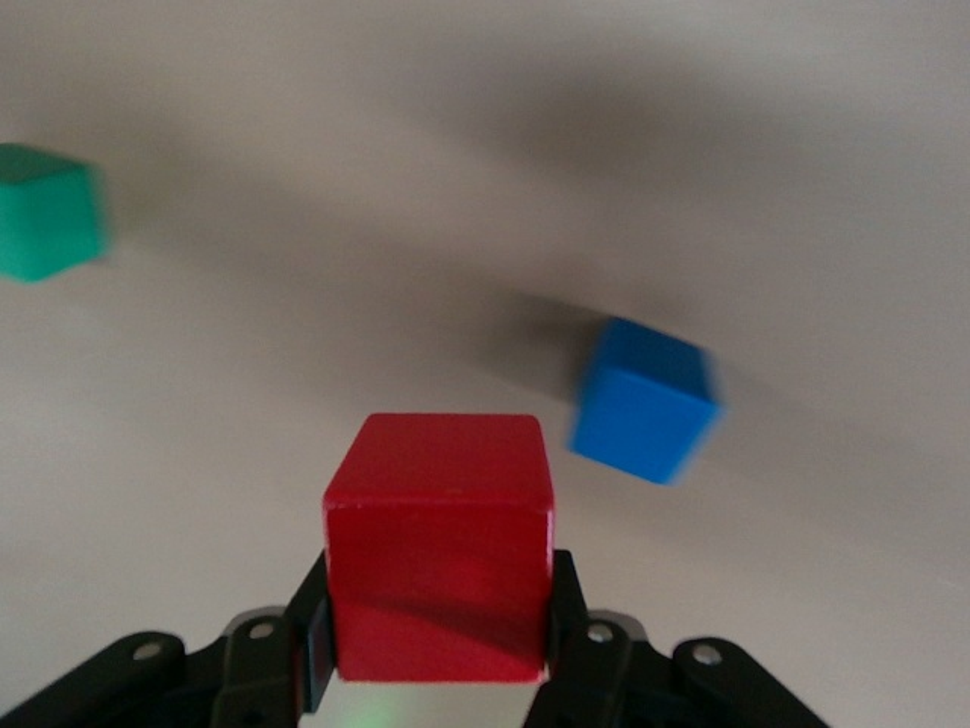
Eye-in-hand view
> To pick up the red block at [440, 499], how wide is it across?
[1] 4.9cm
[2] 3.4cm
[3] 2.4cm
1
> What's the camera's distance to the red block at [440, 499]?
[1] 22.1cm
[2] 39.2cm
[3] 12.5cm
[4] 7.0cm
3
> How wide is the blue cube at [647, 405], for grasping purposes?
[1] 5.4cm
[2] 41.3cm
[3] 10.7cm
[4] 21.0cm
1
